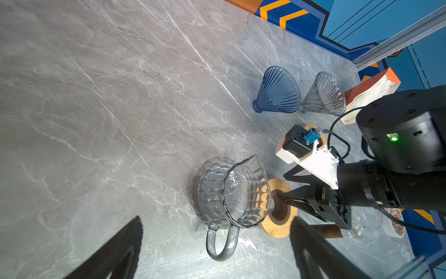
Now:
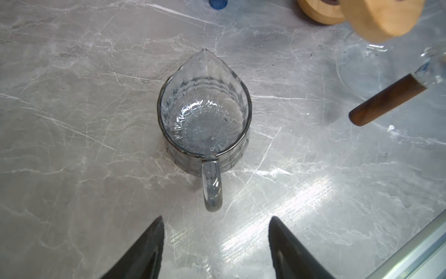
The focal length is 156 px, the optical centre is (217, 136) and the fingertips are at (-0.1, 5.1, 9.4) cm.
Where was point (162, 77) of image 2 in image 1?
[205, 133]
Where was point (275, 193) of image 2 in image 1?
[242, 260]
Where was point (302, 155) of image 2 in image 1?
[267, 239]
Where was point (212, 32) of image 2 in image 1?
[247, 123]
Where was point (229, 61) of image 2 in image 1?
[250, 149]
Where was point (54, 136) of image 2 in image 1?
[105, 129]
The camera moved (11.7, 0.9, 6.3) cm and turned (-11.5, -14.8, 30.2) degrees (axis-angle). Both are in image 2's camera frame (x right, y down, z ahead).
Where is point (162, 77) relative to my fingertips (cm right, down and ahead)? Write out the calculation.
Same point in image 1: (205, 133)
Lens distortion: small
Corrected for the turn = (205, 133) rotated by (11.5, 14.8, -30.2) degrees = (236, 98)
Shift in x = 236 - 162 = 74 px
Pixels from centre = 236 - 217 = 19 px
Depth = (focal length · move right - pixels from centre · move ahead) / shift = (156 · 11.7 - 19 · 6.3) / 74 = (1825.2 - 119.7) / 74 = 1705.5 / 74 = 23.0 cm
Right of the camera ≈ -8.2 cm
Down from the camera ≈ -8.2 cm
Offset = (right, down, depth) - fingertips = (-8.2, -8.2, 23.0) - (-0.1, 5.1, 9.4) = (-8.1, -13.3, 13.6) cm
Would the fingertips close on that exact spot? no
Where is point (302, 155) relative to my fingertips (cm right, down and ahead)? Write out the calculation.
Same point in image 1: (267, 239)
Lens distortion: small, but non-square pixels can throw off triangulation
Estimated depth ≈ 22.0 cm
Right of the camera ≈ 12.1 cm
Down from the camera ≈ 2.5 cm
Offset = (right, down, depth) - fingertips = (12.1, 2.5, 22.0) - (-0.1, 5.1, 9.4) = (12.2, -2.6, 12.6) cm
Would the fingertips close on that exact spot? no
